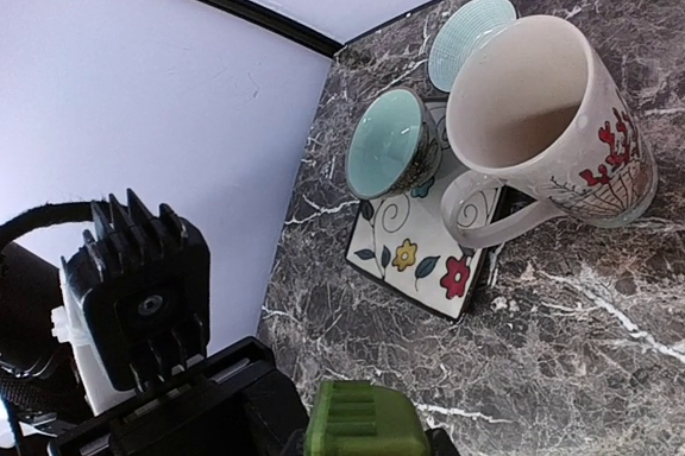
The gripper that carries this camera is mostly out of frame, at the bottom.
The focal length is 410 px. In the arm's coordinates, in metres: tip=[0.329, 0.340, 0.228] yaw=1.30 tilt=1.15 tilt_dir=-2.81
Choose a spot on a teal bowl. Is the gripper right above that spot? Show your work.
Teal bowl: pixel (394, 153)
Going straight down, the gripper lands at: (630, 399)
Error right in the image: about -0.183 m
Error up in the image: about 0.268 m
Image right, in the arm's axes = (cos(yaw), sin(yaw)) = (cos(1.30), sin(1.30)) = (0.267, 0.964)
Image up, in the arm's axes = (-sin(yaw), cos(yaw)) = (-0.964, 0.267)
Move = error right * image right + error up * image up = -0.183 * (0.267, 0.964) + 0.268 * (-0.964, 0.267) = (-0.307, -0.105) m
Target = tip + move = (0.329, 0.340) + (-0.307, -0.105) = (0.022, 0.235) m
Distance to move = sqrt((-0.307)^2 + (-0.105)^2) = 0.324 m
Lined up (within 0.02 m)? 0.324 >= 0.02, so no
